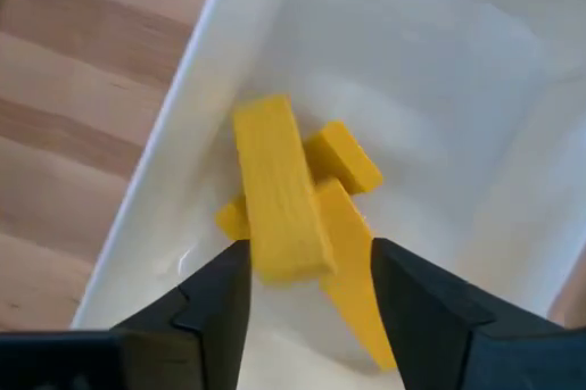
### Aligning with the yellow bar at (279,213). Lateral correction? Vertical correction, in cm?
1.1 left, then 0.7 up

